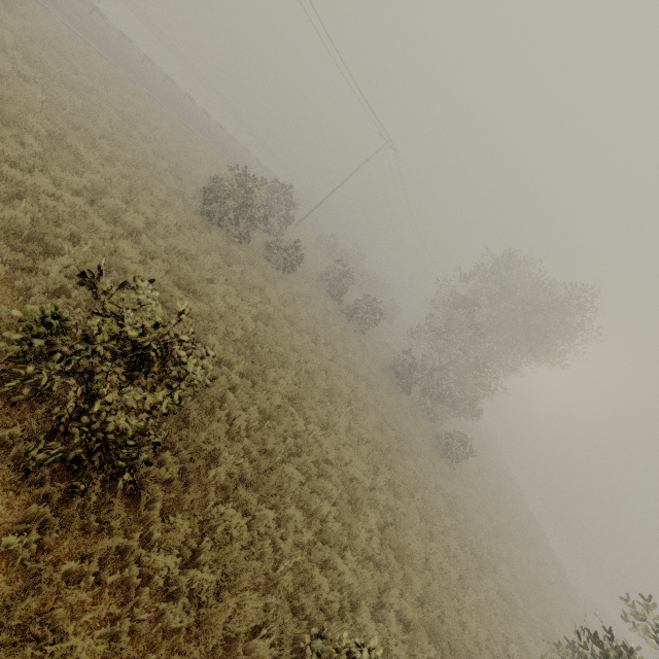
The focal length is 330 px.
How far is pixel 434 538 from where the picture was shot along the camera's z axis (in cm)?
1335

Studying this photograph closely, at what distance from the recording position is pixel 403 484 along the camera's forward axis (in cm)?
1299

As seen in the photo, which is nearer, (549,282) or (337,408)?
(337,408)

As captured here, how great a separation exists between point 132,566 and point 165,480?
5.39 feet

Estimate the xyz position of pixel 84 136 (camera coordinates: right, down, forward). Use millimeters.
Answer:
(-8315, -6564, 11203)

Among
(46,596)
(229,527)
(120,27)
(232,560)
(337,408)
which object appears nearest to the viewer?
(46,596)

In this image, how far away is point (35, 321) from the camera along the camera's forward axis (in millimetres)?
4293

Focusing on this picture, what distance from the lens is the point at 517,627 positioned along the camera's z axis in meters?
13.5

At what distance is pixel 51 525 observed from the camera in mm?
4398

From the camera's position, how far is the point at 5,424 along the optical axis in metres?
4.77

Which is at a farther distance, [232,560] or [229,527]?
[229,527]

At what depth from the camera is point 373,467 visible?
509 inches

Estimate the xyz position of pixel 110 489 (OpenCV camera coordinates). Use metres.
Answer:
(-3.56, 2.60, 5.36)

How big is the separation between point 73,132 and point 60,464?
465 inches

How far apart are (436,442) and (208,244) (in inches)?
728

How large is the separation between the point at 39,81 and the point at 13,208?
804 centimetres

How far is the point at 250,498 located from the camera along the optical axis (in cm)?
666

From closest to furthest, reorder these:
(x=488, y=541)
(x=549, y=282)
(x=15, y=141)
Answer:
1. (x=15, y=141)
2. (x=488, y=541)
3. (x=549, y=282)

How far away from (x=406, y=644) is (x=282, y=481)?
5.07 metres

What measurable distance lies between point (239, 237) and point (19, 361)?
14.1m

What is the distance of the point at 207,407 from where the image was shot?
8062 mm

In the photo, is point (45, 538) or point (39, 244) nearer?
point (45, 538)

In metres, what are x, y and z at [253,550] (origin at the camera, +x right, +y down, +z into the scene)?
(-1.43, 4.18, 6.23)
